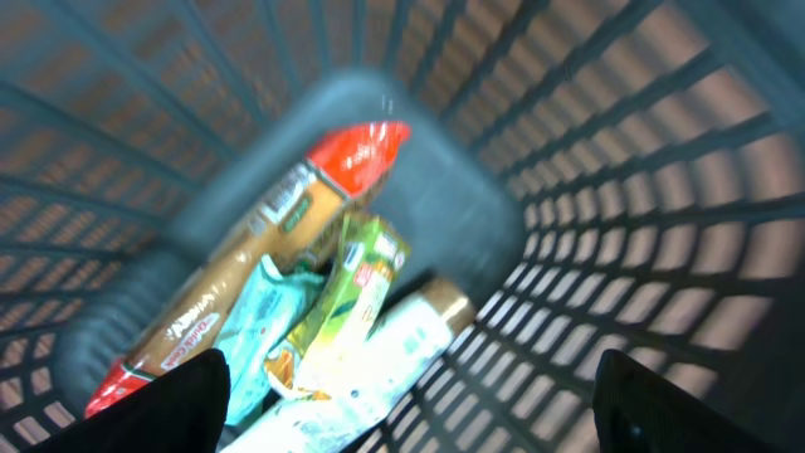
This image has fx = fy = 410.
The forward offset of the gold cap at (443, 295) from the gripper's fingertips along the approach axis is 0.20 m.
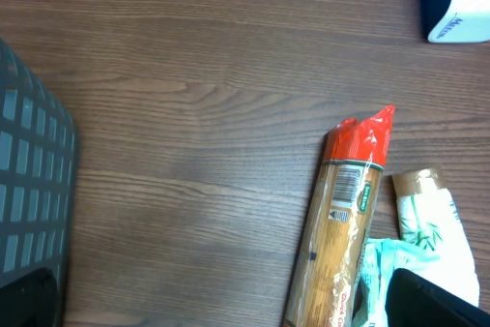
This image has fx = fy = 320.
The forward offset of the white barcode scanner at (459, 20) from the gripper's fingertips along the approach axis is 0.33 m.
